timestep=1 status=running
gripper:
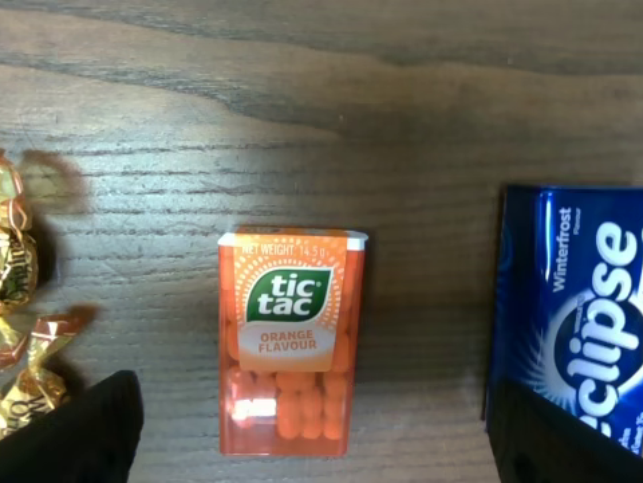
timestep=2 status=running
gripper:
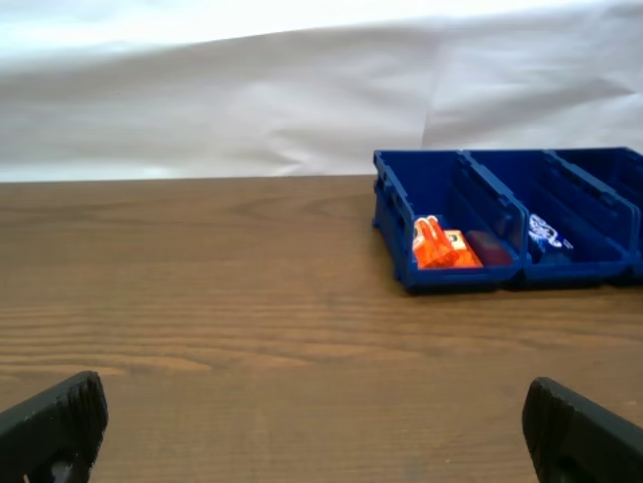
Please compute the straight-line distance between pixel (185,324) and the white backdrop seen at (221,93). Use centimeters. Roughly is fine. 31 cm
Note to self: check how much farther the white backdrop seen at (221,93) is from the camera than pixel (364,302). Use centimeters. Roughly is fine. 15 cm
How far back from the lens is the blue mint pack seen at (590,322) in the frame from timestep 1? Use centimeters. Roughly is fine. 11 cm
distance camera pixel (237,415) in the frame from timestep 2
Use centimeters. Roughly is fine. 28 cm
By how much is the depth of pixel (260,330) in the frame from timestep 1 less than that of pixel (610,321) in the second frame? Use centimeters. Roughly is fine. 26 cm
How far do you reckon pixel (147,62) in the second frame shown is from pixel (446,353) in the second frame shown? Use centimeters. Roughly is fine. 46 cm
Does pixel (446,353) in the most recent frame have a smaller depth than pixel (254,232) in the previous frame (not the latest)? No
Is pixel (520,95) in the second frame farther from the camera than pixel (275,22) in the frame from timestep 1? Yes
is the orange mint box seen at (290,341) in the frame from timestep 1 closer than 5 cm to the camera No
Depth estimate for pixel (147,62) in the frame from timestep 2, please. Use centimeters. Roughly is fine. 51 cm
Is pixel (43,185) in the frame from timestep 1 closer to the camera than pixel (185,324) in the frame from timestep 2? Yes
